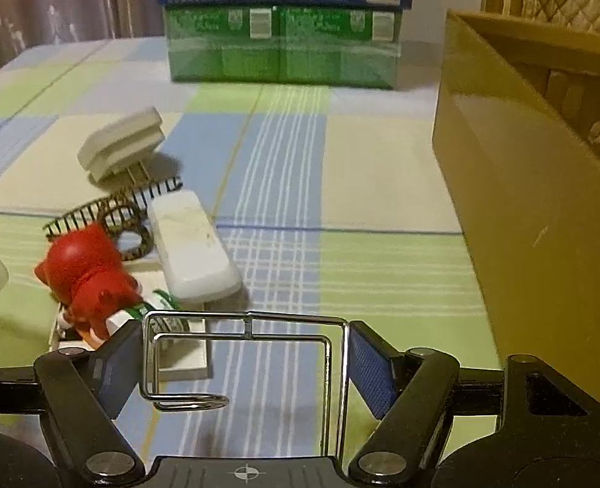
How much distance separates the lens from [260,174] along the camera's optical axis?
0.37m

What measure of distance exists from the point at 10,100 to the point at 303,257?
0.46m

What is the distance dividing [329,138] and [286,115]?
0.06 metres

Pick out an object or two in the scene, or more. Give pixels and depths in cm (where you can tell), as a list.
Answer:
- open cardboard box [557, 212]: 17.3 cm
- bent metal wire holder [249, 325]

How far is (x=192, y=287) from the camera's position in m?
0.24

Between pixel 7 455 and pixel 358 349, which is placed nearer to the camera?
pixel 7 455

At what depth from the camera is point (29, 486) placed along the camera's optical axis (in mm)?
47

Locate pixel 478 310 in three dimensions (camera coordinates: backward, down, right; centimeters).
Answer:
(-26.5, 4.0, 10.8)

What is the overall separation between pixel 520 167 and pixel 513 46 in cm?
19.0

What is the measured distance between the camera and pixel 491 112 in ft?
0.81

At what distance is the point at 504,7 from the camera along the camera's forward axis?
0.60 m

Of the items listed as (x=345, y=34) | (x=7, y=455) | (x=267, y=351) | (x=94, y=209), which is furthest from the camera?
(x=345, y=34)

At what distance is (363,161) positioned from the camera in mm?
386

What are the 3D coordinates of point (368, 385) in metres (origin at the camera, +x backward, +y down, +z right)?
(-0.114, 0.036, 0.018)

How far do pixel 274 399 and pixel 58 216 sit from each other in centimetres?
22.4

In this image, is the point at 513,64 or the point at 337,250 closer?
the point at 337,250

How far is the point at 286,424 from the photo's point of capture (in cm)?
20.8

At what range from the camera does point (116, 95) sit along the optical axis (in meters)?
0.49
